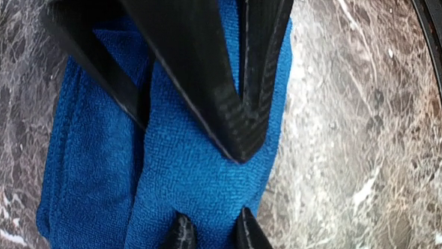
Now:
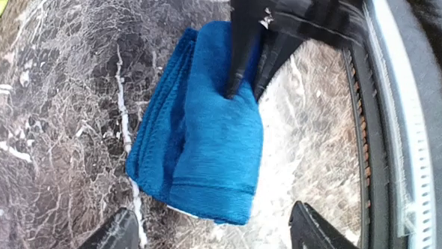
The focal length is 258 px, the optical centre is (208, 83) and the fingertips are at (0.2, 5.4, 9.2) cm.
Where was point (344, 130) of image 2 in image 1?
[428, 102]
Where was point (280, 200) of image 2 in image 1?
[359, 228]
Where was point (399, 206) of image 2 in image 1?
out of view
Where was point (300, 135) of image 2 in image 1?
[376, 127]
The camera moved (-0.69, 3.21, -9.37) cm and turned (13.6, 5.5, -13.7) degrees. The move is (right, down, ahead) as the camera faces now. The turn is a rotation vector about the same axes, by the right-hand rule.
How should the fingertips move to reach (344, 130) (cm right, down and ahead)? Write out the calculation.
In image 1: (428, 102)
Lens distortion: too large to triangulate
Estimated depth: about 22.9 cm
Right of the camera: about 13.5 cm
Down from the camera: about 4.6 cm
From the fingertips = (right, down, depth) - fingertips = (13.5, 4.6, 22.9) - (0.2, 5.4, 9.2) = (13.3, -0.8, 13.7) cm
Would the fingertips close on that exact spot? no
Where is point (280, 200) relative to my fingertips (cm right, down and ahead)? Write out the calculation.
In image 1: (359, 228)
Lens distortion: too large to triangulate
Estimated depth: about 19.2 cm
Right of the camera: about 5.9 cm
Down from the camera: about 9.7 cm
From the fingertips = (right, down, depth) - fingertips = (5.9, 9.7, 19.2) - (0.2, 5.4, 9.2) = (5.7, 4.3, 10.0) cm
Would the fingertips close on that exact spot? no
